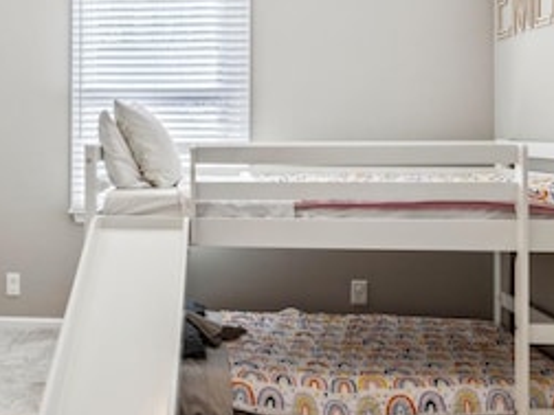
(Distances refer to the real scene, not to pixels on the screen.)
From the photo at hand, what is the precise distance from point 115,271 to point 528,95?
2177 mm

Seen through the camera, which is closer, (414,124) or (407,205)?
(407,205)

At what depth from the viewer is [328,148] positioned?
2.80 meters

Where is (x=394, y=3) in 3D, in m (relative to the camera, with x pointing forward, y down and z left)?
(4.02, -1.10, -0.61)

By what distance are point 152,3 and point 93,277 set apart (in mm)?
1935

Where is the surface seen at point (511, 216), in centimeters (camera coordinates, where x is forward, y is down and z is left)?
(292, 2, -82)

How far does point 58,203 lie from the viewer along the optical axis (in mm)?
3989

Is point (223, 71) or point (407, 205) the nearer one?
point (407, 205)

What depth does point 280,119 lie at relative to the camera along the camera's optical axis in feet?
13.2

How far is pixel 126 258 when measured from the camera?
2.68 m

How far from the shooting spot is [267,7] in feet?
13.0

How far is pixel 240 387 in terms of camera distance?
2973 millimetres

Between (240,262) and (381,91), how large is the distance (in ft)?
3.91

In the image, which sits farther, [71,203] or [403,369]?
[71,203]

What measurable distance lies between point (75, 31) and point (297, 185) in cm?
184

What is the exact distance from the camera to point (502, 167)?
3823 mm

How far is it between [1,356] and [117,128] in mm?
1424

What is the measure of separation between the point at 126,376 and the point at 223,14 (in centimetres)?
233

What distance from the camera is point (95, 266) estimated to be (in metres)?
2.63

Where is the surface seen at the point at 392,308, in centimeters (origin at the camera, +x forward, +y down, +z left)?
(417, 52, -58)

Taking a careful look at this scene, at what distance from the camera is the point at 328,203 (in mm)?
2846
